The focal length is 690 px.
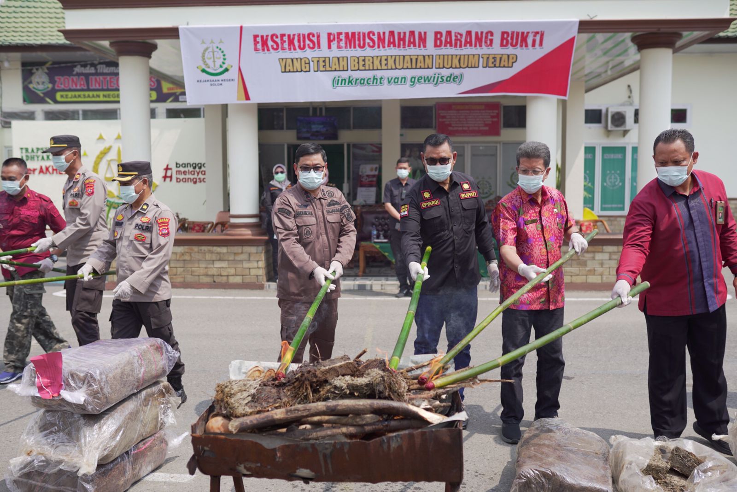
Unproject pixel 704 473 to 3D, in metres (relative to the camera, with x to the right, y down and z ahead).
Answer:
(1.72, 1.16, 3.55)

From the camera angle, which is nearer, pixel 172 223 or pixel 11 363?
pixel 172 223

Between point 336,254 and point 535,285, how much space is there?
1.48 meters

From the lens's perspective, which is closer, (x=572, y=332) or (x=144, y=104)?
(x=572, y=332)

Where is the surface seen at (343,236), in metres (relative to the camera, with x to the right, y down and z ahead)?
(-0.19, -0.07, 5.24)

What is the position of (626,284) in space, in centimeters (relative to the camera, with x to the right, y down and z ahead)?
(141, 21, 377)

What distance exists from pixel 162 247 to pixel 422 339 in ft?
6.61

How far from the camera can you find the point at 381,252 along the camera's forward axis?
11750 millimetres

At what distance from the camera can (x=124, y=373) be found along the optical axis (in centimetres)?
389

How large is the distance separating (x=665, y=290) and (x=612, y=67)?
34.5ft

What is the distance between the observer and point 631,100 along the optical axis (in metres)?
16.8

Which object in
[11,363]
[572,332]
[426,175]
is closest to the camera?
[426,175]

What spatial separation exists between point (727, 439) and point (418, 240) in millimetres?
2312

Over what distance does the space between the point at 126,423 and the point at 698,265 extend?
3.48m

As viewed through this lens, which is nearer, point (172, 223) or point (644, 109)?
point (172, 223)

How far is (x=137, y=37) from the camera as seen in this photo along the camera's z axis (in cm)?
1080

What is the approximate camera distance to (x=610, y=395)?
5699mm

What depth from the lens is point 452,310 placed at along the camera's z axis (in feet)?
16.6

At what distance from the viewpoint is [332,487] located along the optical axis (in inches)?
159

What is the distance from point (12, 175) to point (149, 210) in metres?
1.97

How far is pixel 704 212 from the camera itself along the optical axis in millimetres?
4180

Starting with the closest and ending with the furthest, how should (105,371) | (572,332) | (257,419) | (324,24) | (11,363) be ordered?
(257,419)
(105,371)
(11,363)
(572,332)
(324,24)

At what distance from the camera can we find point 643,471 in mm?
3668
